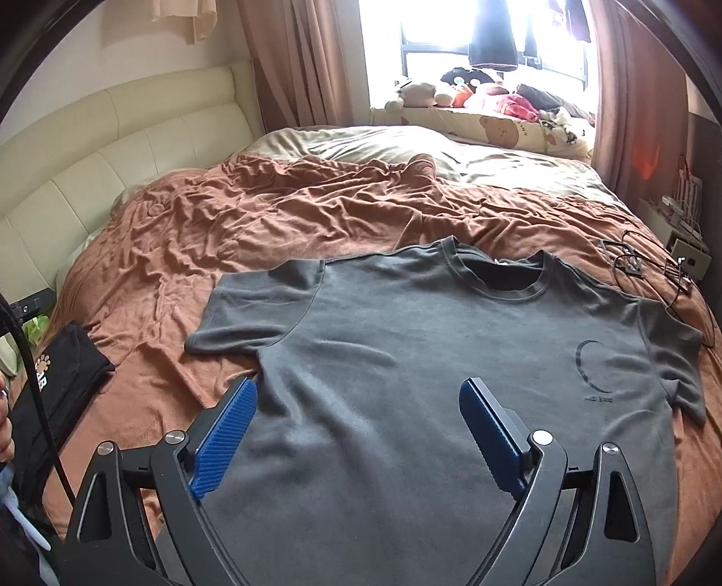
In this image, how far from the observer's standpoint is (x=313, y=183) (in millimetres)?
766

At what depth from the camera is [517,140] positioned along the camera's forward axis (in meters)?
1.039

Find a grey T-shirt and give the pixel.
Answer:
(451,361)

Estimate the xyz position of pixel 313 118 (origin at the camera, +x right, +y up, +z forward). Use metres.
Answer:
(-0.267, 1.005, 1.312)

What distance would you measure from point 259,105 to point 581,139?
1.786 meters

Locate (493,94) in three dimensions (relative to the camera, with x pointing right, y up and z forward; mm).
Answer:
(692, 1112, 1111)

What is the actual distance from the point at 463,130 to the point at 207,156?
126.5 centimetres

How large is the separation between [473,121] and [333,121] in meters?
0.721

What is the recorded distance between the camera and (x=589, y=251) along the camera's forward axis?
378mm

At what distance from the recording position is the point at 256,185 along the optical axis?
78.9 centimetres

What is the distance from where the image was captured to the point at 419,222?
1.752 ft

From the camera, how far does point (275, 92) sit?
122.8cm

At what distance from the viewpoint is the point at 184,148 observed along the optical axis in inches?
40.60

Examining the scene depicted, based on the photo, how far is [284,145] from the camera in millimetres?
965

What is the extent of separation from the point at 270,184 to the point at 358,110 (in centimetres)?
93.4
